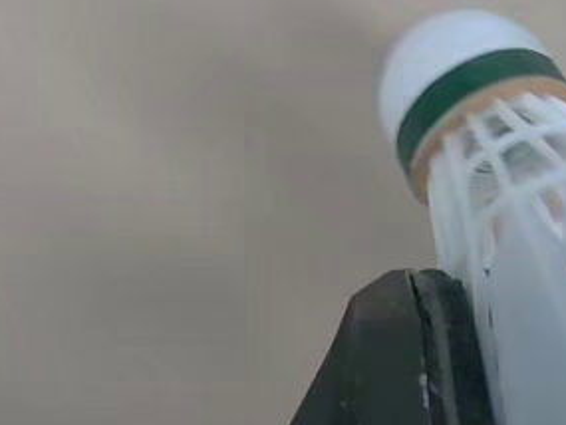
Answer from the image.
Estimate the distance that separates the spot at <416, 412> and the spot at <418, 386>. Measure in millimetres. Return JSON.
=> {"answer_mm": 3}
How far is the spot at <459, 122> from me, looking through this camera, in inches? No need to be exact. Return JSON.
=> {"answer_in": 4}
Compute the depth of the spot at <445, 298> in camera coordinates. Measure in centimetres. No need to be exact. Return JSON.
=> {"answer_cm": 7}
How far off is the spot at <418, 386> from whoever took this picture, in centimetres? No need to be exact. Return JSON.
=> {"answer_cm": 6}
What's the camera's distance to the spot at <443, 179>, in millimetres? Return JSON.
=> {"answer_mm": 94}
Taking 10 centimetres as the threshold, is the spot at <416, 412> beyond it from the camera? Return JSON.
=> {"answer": false}
